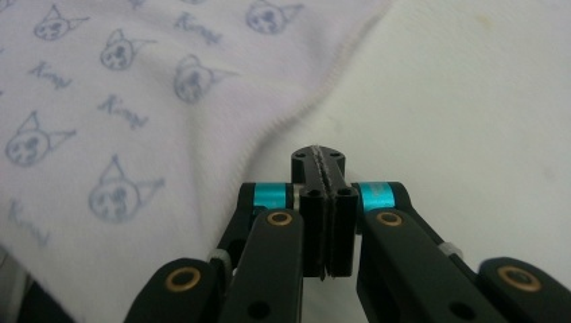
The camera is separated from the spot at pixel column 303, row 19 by 15.7 cm.
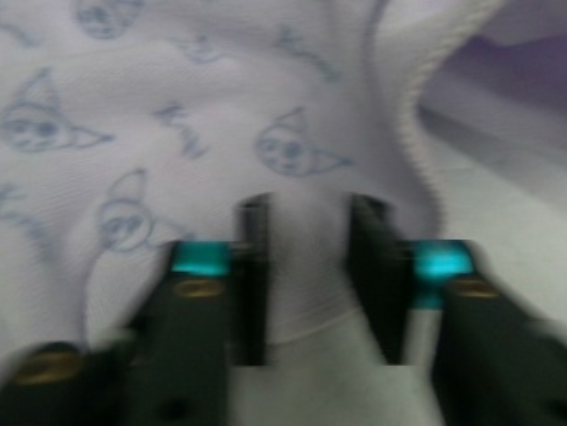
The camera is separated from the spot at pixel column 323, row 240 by 9.9 cm.
